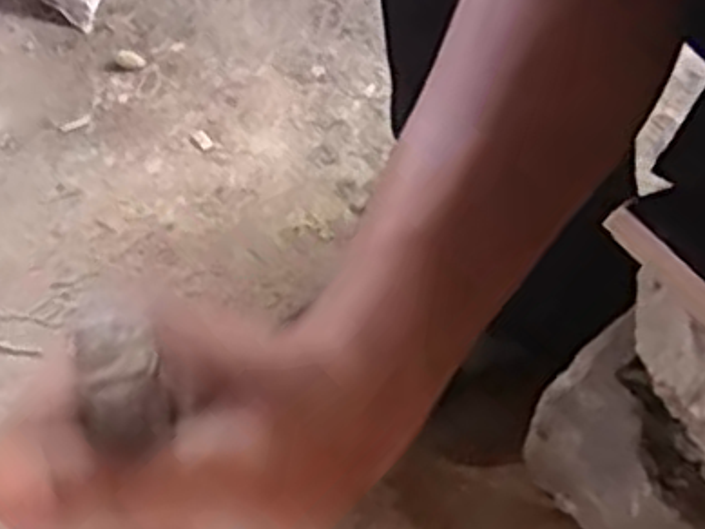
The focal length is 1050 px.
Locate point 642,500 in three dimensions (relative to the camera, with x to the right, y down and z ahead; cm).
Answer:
(14.2, 11.7, 56.0)

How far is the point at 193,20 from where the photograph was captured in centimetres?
95.8

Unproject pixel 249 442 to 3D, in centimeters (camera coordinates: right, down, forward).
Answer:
(-2.5, 4.1, 24.7)

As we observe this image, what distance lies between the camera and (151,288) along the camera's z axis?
738mm

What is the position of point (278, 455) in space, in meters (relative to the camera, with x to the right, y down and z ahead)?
(-0.018, 0.045, 0.250)

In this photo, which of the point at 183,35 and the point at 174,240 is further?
the point at 183,35

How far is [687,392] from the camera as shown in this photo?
19.43 inches

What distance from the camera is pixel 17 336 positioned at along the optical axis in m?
0.70

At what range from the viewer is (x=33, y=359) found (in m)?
0.69

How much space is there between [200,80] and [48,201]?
0.19 m

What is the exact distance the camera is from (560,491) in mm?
616

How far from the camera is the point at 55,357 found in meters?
0.69

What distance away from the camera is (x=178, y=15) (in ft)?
3.16

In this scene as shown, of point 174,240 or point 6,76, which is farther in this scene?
point 6,76

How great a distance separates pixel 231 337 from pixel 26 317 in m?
0.14

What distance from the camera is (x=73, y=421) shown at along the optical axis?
0.23 metres

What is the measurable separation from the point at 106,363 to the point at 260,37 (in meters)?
0.76

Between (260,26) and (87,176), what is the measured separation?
240 millimetres

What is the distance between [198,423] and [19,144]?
0.65 meters

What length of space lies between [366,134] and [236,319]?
0.657ft
